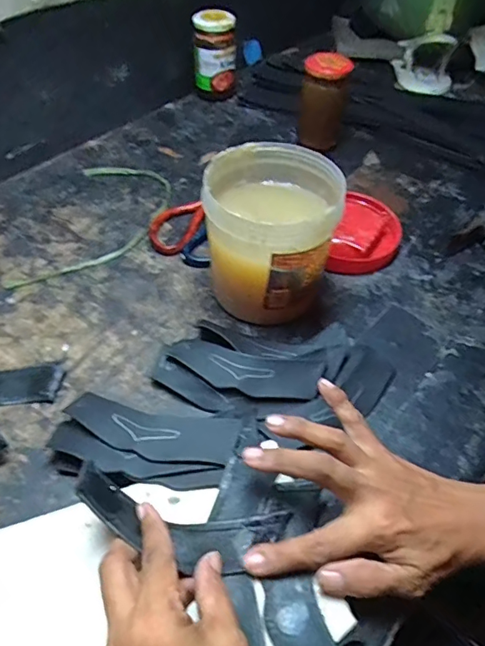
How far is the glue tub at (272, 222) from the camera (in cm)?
46.3
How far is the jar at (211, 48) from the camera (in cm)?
73.3
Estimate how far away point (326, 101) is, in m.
0.62
